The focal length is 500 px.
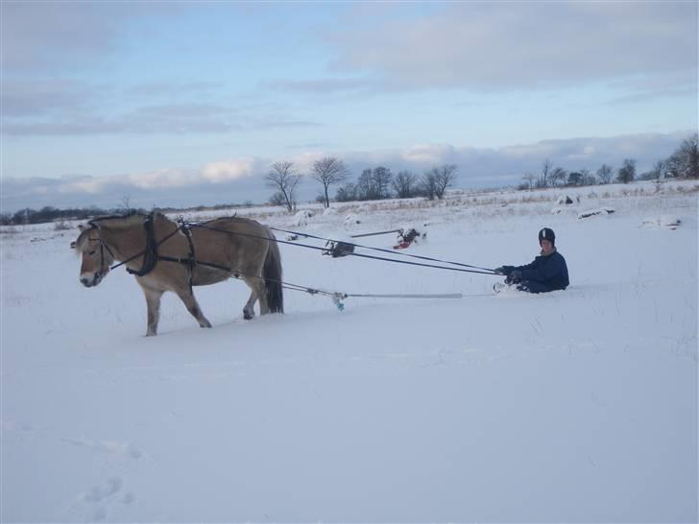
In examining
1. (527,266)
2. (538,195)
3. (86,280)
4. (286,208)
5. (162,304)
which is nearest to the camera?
(86,280)

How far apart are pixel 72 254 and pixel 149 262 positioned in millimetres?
21218

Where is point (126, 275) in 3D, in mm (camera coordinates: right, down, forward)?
(-7869, 491, 17547)

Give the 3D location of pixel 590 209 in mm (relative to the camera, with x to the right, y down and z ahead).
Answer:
(12159, -2635, 25062)

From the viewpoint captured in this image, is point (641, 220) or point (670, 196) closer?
point (641, 220)

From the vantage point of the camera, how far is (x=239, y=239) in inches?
296

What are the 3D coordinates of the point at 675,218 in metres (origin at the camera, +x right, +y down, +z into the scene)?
(10.97, -1.47, 16.75)

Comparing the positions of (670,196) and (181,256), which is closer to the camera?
(181,256)

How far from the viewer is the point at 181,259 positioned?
6.88m

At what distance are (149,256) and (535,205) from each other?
1268 inches

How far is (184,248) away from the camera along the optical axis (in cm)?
697

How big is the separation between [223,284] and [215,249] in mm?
7147

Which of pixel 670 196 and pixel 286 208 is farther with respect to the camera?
pixel 286 208

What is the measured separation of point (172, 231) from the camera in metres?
6.91

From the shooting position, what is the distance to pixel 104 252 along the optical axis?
6434 mm

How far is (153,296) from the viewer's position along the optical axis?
7.00m

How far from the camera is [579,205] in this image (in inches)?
1131

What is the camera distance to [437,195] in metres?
79.6

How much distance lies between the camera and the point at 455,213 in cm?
3309

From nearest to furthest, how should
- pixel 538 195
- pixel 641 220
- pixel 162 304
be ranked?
pixel 162 304 → pixel 641 220 → pixel 538 195

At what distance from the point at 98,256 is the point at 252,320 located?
89.0 inches

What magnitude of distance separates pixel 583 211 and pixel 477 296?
1982 cm

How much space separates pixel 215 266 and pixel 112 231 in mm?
1435
